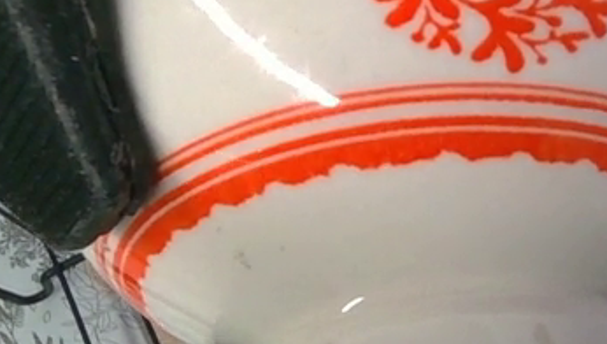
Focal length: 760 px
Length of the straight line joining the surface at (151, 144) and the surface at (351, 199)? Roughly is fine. 0.02m
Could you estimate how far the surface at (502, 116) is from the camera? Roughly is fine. 0.07m
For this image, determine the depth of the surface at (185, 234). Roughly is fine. 0.08m
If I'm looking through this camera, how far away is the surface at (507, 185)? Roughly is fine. 0.07m
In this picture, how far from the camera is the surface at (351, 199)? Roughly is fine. 0.07m
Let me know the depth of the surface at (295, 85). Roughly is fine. 0.07m
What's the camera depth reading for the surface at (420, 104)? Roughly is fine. 0.07m
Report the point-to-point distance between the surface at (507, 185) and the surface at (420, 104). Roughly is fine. 0.01m
